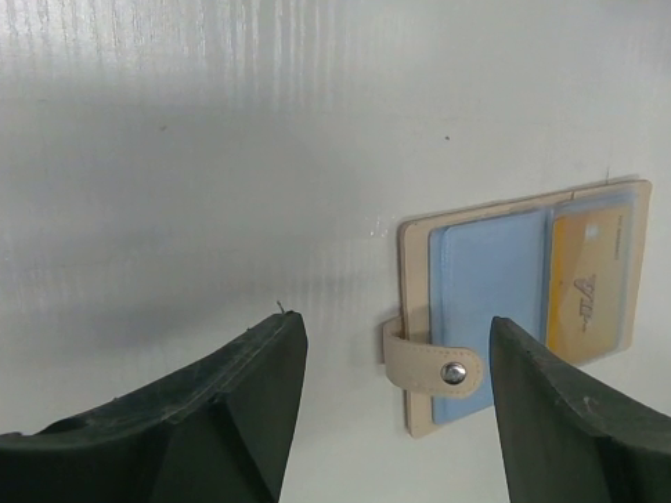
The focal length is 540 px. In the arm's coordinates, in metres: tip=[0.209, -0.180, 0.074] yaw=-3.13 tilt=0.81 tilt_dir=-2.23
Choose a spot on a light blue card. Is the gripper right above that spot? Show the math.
Light blue card: pixel (484, 297)
Spot straight below the gripper: (302, 263)
Gap right in the picture: about 0.085 m
Gap up in the picture: about -0.029 m
Picture right, in the arm's axes = (cos(yaw), sin(yaw)) = (cos(-3.13), sin(-3.13)) = (-1.000, -0.012)
Picture up, in the arm's axes = (-sin(yaw), cos(yaw)) = (0.012, -1.000)
Move = gap right * picture right + gap up * picture up = 0.085 * (-1.000, -0.012) + (-0.029) * (0.012, -1.000) = (-0.085, 0.028) m
Target = tip + move = (0.209, -0.180) + (-0.085, 0.028) = (0.124, -0.152) m
Distance to move = sqrt((-0.085)^2 + 0.028^2) = 0.089 m
Lined up (within 0.02 m)? 0.089 >= 0.02, so no
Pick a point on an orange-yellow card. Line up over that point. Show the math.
Orange-yellow card: pixel (592, 290)
Spot straight below the gripper: (302, 263)
Gap right in the picture: about 0.160 m
Gap up in the picture: about -0.039 m
Picture right, in the arm's axes = (cos(yaw), sin(yaw)) = (cos(-3.13), sin(-3.13)) = (-1.000, -0.012)
Picture up, in the arm's axes = (-sin(yaw), cos(yaw)) = (0.012, -1.000)
Move = gap right * picture right + gap up * picture up = 0.160 * (-1.000, -0.012) + (-0.039) * (0.012, -1.000) = (-0.160, 0.037) m
Target = tip + move = (0.209, -0.180) + (-0.160, 0.037) = (0.049, -0.143) m
Distance to move = sqrt((-0.160)^2 + 0.037^2) = 0.164 m
Lined up already (within 0.02 m)? 0.164 >= 0.02, so no
